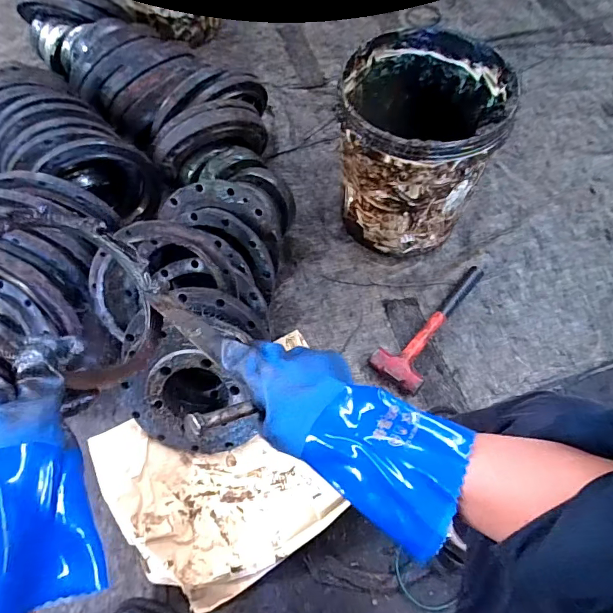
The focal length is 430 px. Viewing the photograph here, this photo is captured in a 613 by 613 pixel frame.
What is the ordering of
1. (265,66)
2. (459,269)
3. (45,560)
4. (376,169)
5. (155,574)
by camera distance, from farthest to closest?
1. (265,66)
2. (459,269)
3. (376,169)
4. (155,574)
5. (45,560)

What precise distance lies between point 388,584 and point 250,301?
0.487m

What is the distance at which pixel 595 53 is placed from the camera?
1.142 m

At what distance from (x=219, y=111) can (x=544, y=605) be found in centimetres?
81.2

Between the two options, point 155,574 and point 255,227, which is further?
point 255,227

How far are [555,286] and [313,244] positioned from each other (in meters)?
0.492

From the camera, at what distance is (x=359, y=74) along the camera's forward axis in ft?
2.558

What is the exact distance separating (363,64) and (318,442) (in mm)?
704

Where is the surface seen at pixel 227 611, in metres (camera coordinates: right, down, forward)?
(-0.116, 0.447, 0.634)

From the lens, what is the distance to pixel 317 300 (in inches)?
34.03

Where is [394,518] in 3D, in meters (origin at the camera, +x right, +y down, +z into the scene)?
(0.061, 0.148, 0.302)

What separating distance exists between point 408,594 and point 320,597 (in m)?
0.132

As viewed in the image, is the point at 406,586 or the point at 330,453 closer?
the point at 330,453

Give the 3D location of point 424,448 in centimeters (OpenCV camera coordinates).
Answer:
(8.2, 9.9, 30.2)

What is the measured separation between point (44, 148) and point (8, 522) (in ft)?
2.209

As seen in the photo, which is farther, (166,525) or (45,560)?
(166,525)

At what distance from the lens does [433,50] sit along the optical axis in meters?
0.775

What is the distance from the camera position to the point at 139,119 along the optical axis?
2.972 ft

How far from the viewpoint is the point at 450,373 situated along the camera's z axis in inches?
31.36

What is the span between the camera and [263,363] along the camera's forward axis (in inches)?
13.48

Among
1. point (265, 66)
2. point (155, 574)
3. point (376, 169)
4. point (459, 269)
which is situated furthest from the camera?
point (265, 66)

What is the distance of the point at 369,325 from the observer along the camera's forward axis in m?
0.839

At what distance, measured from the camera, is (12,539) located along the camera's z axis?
277 mm
